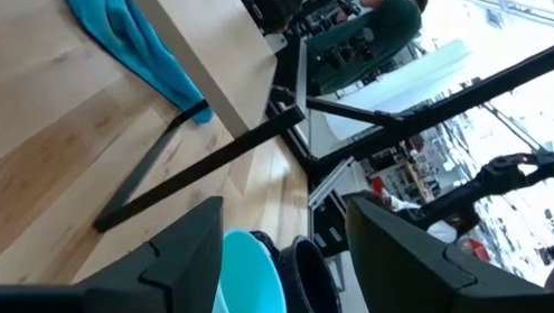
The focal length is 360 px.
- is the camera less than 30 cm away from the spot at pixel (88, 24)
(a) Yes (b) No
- b
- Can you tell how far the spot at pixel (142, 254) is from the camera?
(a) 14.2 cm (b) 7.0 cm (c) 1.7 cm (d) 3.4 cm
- b
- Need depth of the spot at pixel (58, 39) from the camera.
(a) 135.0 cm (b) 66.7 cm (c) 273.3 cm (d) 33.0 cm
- d
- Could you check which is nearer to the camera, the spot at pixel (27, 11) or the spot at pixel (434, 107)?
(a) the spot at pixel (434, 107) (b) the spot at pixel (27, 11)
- b
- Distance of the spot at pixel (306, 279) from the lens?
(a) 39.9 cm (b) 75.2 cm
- a
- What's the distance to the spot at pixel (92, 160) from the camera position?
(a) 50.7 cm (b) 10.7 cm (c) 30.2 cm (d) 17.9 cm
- c
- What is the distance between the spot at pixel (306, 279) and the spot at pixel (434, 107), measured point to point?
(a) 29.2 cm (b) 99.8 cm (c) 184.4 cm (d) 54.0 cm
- d
